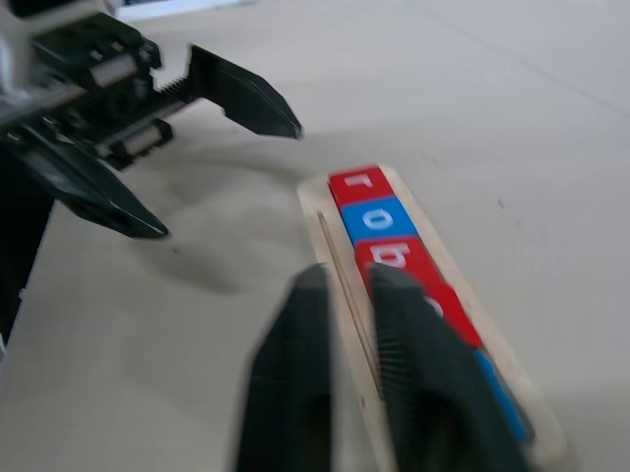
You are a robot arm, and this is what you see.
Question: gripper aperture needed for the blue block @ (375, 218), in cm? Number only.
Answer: 3.2

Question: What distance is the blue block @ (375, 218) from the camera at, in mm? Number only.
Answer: 196

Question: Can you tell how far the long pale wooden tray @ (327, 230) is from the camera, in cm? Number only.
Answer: 20.4

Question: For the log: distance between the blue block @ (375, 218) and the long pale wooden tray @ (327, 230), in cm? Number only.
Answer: 2.6

